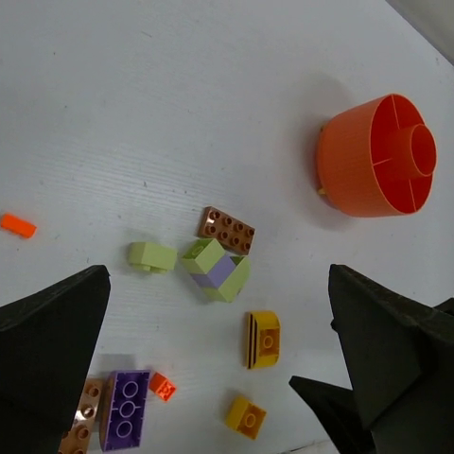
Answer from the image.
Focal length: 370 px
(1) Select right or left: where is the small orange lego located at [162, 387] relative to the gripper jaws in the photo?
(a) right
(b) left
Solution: (b) left
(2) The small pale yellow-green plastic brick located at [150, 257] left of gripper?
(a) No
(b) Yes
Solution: (b) Yes
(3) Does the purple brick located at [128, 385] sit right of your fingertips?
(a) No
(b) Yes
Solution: (a) No
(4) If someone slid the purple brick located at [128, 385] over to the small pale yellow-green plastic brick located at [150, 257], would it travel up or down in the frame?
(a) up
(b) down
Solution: (a) up
